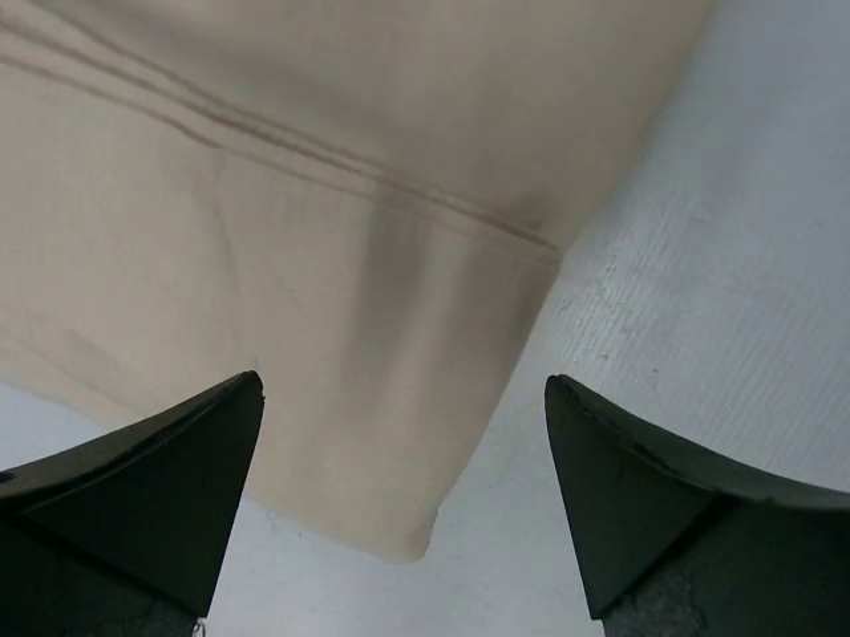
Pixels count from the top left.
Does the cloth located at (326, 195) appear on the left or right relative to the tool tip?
For the cloth, it's left.

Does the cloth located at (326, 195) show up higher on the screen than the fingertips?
Yes.

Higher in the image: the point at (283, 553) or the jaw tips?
In the image, the jaw tips appear higher than the point at (283, 553).

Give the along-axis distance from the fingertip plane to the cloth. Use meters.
0.127m along the approach axis.

